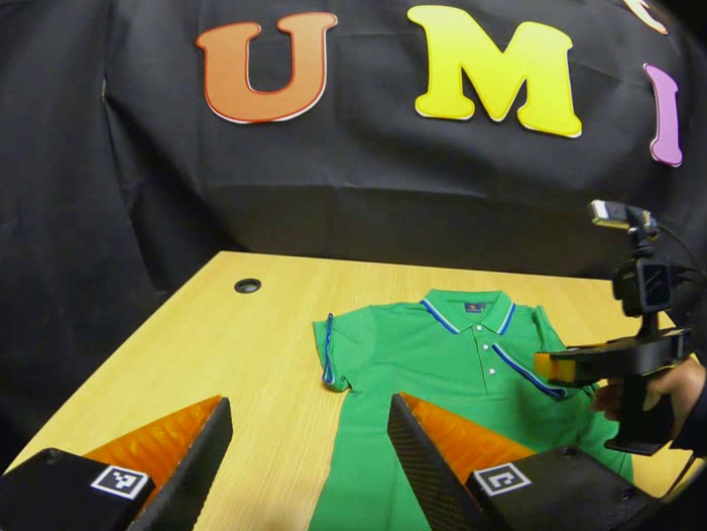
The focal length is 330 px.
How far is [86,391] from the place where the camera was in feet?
0.985

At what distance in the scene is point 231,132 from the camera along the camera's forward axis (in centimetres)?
56.9

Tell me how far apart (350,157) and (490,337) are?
43.0 cm

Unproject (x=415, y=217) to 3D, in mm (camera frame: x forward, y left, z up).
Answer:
(609, -120, 105)

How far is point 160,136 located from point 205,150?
0.369 ft

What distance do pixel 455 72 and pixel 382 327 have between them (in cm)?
53.6

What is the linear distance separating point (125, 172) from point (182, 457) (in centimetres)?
73.9

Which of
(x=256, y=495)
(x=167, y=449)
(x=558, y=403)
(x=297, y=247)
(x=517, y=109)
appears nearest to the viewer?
(x=167, y=449)

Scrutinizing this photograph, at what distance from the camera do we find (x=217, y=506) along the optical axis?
204 millimetres

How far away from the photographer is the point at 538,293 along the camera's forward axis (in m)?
0.564

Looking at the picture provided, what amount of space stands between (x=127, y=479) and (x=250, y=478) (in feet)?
0.854

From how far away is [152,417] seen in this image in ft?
0.960

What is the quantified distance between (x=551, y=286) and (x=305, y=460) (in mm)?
584

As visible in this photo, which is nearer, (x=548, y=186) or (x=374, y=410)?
(x=374, y=410)

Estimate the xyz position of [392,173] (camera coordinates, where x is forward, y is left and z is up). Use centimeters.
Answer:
(57.7, -7.6, 19.5)

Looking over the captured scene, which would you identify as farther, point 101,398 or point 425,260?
point 425,260

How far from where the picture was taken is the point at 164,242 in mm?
687

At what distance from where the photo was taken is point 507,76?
1.494ft

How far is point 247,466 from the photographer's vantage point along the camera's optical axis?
10.04 inches

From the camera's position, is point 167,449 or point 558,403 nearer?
point 167,449

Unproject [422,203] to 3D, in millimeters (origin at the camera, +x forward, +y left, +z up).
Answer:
(593, -132, 133)

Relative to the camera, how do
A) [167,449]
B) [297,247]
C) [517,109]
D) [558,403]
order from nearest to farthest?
[167,449] < [558,403] < [517,109] < [297,247]

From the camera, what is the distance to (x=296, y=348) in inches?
17.28
